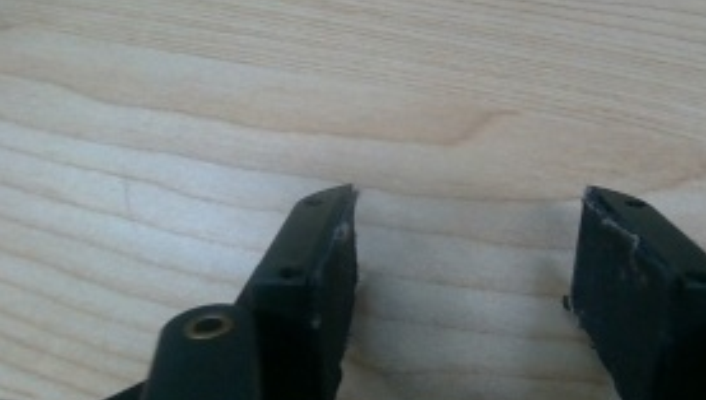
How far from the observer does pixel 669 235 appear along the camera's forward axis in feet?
0.236

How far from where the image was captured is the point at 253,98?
14.0 cm

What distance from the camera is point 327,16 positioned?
0.154 m

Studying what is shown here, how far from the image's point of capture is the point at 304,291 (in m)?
0.069

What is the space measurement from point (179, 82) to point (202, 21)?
2.3 centimetres

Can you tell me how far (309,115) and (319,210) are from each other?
0.171 feet

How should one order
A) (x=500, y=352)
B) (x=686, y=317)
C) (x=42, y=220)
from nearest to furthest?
(x=686, y=317) < (x=500, y=352) < (x=42, y=220)

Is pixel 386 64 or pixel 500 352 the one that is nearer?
pixel 500 352

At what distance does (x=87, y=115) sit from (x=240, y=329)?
3.78 inches

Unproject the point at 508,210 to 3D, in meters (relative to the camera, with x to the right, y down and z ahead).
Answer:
(0.034, 0.002, 0.118)

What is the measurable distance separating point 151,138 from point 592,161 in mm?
103

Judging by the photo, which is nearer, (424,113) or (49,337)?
(49,337)

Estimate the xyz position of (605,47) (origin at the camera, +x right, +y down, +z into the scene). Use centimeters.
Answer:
(6.6, -4.0, 14.0)

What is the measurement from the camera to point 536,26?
0.146 meters

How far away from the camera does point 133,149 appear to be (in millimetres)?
135

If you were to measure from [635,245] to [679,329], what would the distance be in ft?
0.041

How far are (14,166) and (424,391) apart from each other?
0.106m

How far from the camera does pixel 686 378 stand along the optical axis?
0.065 metres

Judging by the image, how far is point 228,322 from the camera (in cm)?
7.0

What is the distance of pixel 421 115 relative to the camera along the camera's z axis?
0.133 m

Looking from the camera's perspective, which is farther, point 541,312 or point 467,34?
point 467,34

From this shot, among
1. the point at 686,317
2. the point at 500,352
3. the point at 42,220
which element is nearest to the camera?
the point at 686,317

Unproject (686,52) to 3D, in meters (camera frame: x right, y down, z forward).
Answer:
(0.087, -0.039, 0.137)
